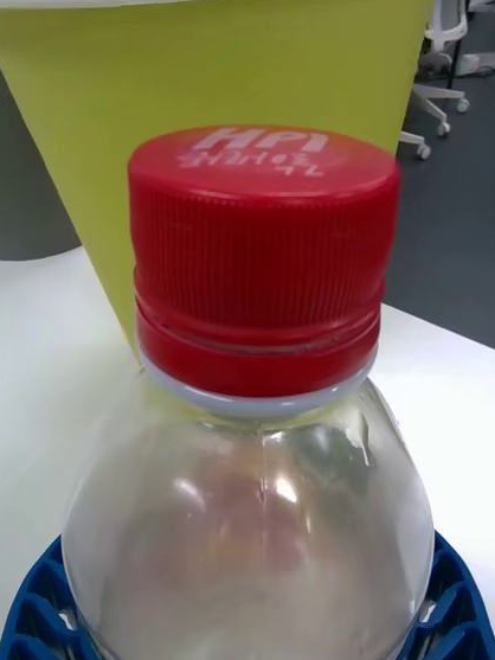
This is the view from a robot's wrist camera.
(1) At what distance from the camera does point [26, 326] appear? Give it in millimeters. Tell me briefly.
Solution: The distance from the camera to point [26, 326] is 400 millimeters.
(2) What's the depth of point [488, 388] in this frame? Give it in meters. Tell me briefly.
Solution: The camera sees point [488, 388] at a depth of 0.31 meters.
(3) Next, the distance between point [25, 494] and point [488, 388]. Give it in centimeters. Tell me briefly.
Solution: In the real scene, point [25, 494] and point [488, 388] are separated by 31 centimeters, point to point.
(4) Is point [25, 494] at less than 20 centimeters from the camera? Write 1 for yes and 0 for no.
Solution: 0
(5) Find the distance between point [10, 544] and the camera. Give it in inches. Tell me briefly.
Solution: Point [10, 544] appears at a camera distance of 10 inches.
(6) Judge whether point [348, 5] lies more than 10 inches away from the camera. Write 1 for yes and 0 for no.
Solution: 0
